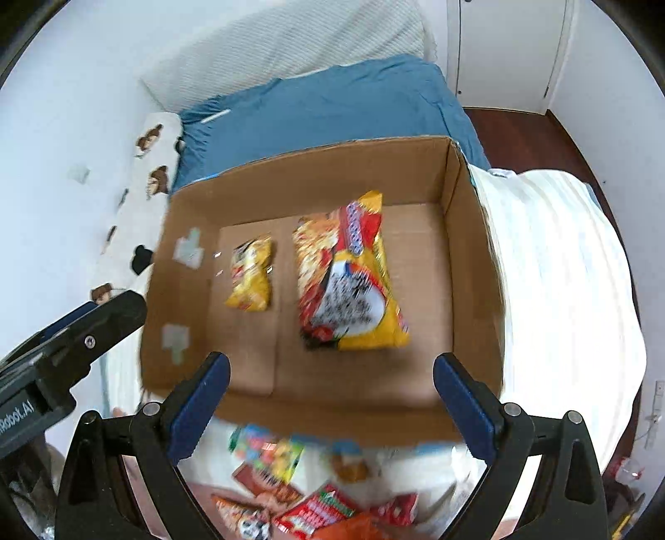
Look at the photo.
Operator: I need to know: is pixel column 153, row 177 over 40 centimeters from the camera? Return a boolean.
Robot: True
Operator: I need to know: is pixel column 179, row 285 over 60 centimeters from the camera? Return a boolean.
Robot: False
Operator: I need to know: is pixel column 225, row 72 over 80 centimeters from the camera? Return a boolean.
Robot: True
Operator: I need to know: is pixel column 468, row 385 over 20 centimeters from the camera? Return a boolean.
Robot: False
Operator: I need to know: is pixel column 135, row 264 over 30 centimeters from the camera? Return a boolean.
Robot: True
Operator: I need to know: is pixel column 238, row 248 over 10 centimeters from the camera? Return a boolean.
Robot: True
